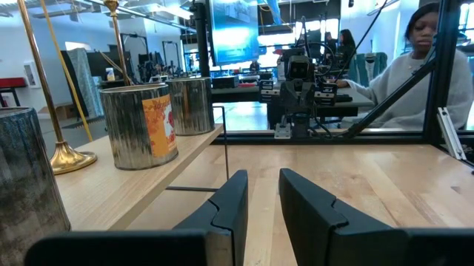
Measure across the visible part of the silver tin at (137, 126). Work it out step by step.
Actual span ≈ 6.9 cm
Edge pixels: (108, 131), (172, 122)
Span in pixels = √((172 - 108)² + (131 - 122)²) = 65 px
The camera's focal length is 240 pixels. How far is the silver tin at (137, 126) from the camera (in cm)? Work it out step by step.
Distance = focal length × actual span / span in pixels = 240 × 6.9 / 65 = 25.5 cm
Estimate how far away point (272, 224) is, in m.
0.394
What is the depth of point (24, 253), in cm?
13.5
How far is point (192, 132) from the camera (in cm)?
39.1
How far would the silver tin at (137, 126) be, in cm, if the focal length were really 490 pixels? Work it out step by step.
Distance = focal length × actual span / span in pixels = 490 × 6.9 / 65 = 52.0 cm
